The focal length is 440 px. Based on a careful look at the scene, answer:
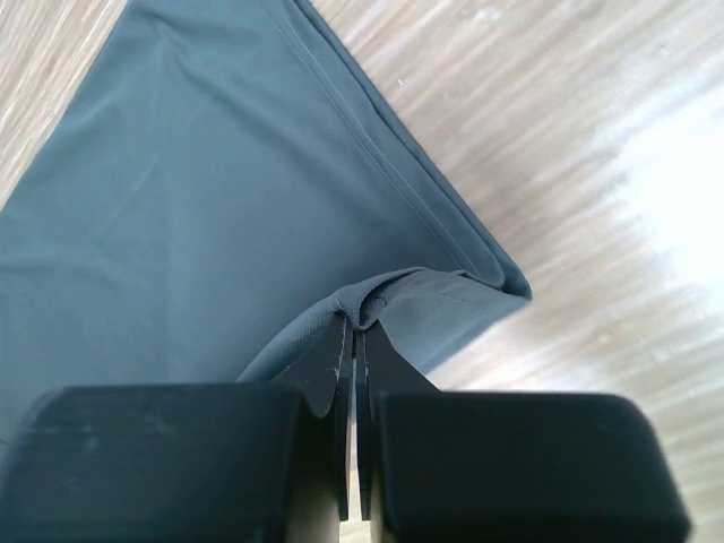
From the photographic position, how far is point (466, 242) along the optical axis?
241 mm

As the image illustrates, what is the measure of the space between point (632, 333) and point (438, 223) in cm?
11.3

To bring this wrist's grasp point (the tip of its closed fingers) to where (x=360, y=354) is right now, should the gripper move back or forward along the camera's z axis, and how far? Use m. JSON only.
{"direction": "back", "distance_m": 0.045}

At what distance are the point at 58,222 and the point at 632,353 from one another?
1.398 ft

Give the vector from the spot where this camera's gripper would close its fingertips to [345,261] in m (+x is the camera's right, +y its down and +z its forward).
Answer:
(-0.008, -0.024, 0.123)

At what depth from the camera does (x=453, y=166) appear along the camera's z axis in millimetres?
237

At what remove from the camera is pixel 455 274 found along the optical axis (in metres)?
0.24

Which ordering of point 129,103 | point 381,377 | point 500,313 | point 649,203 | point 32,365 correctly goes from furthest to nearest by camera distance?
point 32,365 → point 129,103 → point 500,313 → point 649,203 → point 381,377

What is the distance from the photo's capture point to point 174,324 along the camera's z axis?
1.113 ft

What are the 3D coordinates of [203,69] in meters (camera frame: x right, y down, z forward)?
(-0.104, -0.130, 0.284)

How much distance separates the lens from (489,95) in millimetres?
223

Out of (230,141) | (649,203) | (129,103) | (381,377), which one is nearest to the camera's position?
(381,377)

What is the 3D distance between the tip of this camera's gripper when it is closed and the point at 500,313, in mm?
119

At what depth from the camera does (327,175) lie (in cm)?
26.5

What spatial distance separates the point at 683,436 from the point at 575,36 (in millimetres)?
203

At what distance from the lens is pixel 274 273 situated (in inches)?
11.60

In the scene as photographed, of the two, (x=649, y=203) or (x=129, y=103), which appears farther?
(x=129, y=103)

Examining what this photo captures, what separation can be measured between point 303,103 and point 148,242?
16.5 cm

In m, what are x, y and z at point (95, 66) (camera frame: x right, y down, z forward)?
(-0.194, -0.148, 0.317)

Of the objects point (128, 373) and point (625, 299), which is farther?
point (128, 373)

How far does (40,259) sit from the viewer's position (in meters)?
0.39

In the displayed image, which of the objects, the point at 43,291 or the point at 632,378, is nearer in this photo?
the point at 632,378

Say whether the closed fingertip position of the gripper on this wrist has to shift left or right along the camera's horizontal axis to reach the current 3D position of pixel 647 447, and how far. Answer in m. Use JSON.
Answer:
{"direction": "right", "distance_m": 0.024}

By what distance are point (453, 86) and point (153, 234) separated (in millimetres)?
237

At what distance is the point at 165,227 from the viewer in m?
0.32

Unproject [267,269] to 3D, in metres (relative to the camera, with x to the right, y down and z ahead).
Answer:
(-0.064, -0.001, 0.296)

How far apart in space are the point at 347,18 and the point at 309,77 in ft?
0.12
